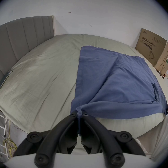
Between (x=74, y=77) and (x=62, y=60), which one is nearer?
(x=74, y=77)

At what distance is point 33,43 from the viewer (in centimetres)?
40.0

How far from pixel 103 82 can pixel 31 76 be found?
0.887 ft

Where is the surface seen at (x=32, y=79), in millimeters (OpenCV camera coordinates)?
(-192, -19, 189)

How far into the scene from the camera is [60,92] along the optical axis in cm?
16.9

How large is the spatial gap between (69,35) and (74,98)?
3.073ft

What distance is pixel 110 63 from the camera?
267 millimetres

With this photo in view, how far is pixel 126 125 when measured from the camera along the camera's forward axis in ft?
0.398

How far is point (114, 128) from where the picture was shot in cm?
11.8

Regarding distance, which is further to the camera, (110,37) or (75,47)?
(110,37)

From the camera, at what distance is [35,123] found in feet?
0.339

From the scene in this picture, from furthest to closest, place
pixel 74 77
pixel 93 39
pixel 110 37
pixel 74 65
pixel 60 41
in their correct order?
pixel 110 37 → pixel 93 39 → pixel 60 41 → pixel 74 65 → pixel 74 77

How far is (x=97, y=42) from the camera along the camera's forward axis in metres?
0.530

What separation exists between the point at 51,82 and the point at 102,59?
25.2 cm

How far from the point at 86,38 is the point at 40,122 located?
0.783 meters

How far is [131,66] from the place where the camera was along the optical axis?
0.298 m

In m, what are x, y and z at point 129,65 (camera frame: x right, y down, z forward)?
(0.265, -0.107, 0.299)

